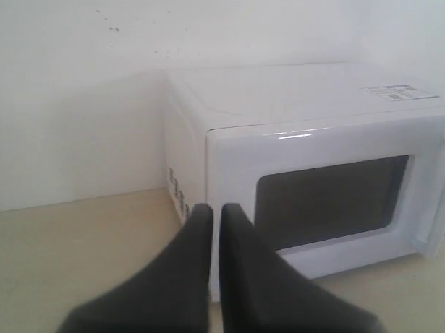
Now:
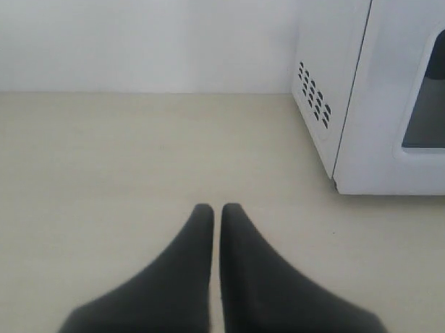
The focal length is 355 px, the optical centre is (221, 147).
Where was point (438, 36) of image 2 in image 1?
[258, 180]
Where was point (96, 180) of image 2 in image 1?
out of view
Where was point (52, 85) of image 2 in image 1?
out of view
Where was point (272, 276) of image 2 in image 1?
on the gripper
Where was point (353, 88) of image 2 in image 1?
hidden
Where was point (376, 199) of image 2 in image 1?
hidden
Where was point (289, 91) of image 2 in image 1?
[165, 185]
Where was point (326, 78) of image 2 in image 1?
[189, 196]
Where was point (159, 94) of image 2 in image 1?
[35, 207]
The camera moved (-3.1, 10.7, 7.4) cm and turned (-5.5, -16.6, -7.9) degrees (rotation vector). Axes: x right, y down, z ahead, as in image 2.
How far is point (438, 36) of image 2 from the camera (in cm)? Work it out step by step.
In image 1: (258, 180)
Lens distortion: small
With the camera's turn undone = (258, 180) rotated by (5.5, 16.6, 7.9) degrees = (365, 159)
Disparity in y = 159 - 36 = 123 px
Pixels from centre = 159 - 147 = 12 px
Depth = (focal length * move down - pixels from centre * move ahead) / disparity = (355 * 10.7 - 12 * 7.4) / 123 = (3798.5 - 88.8) / 123 = 3709.7 / 123 = 30.2 cm
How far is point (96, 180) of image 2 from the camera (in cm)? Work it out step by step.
In image 1: out of view, so can't triangulate
Estimated depth ≈ 43.8 cm
